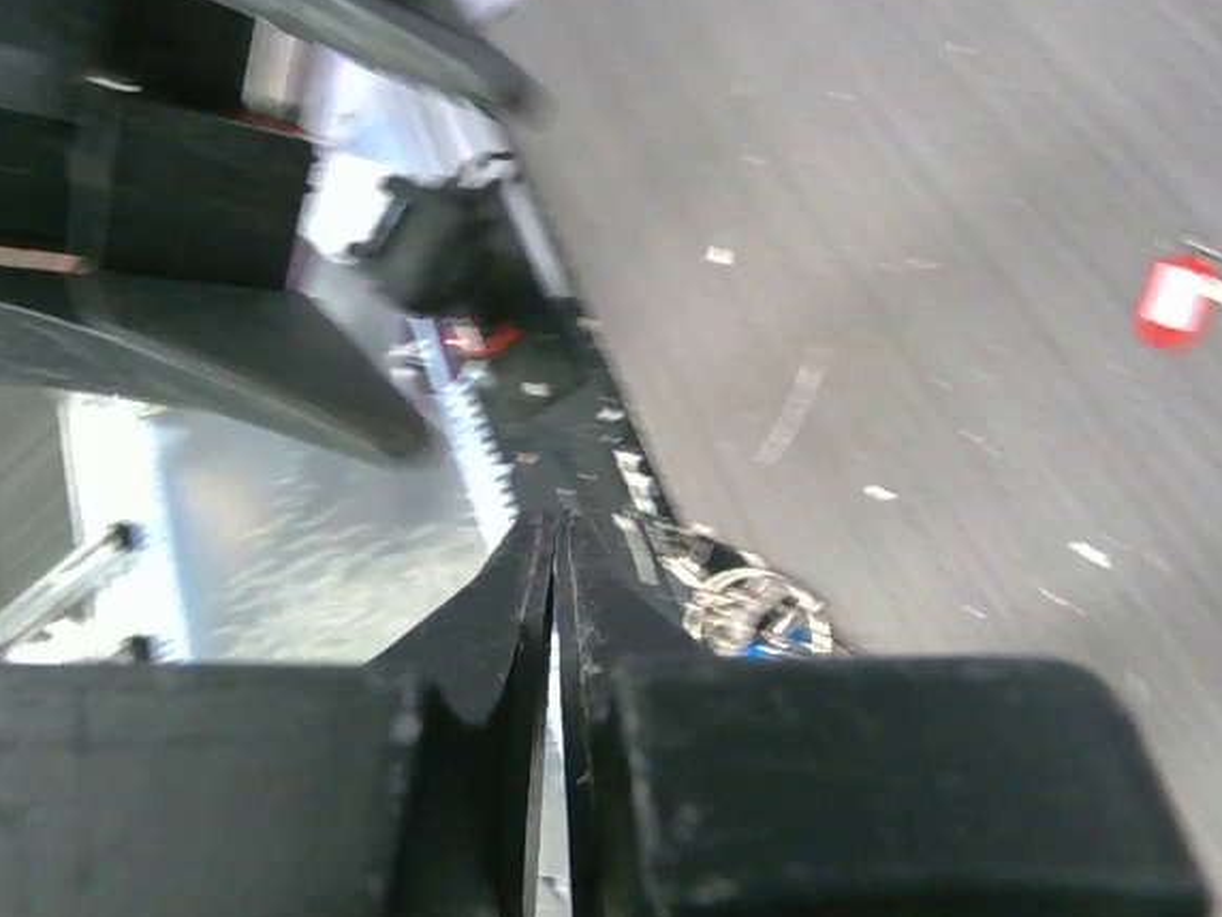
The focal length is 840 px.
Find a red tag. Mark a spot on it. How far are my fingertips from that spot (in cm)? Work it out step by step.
Where the fingertips would meet: pixel (553, 527), depth ≈ 14.9 cm
Red tag: pixel (1171, 308), depth ≈ 42.4 cm
Forward = object depth − fingertip depth = 42.4 − 14.9 = 27.5 cm
Right of the fingertips ≈ 31.2 cm
Down from the fingertips ≈ -7.8 cm
Straight-line distance = √(forward² + right² + down²) = √(27.5² + 31.2² + (-7.8)²) = 42.3 cm
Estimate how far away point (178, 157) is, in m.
0.183
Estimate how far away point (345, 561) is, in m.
0.674
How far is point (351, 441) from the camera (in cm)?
15.6
